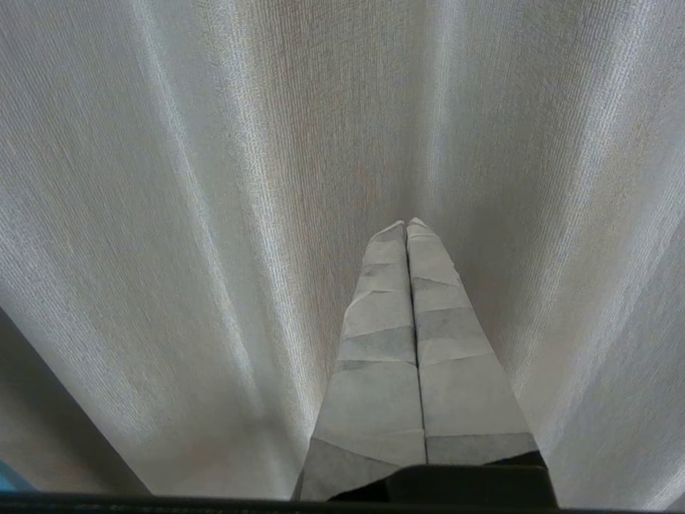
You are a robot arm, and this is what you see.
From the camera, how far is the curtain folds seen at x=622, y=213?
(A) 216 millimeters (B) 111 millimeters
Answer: A
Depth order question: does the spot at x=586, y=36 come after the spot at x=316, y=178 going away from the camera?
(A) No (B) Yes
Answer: A
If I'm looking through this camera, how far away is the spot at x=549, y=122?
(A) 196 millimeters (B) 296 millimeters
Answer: A
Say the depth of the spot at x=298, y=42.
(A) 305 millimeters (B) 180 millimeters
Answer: B
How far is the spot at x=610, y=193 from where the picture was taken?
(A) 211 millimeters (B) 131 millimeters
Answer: A
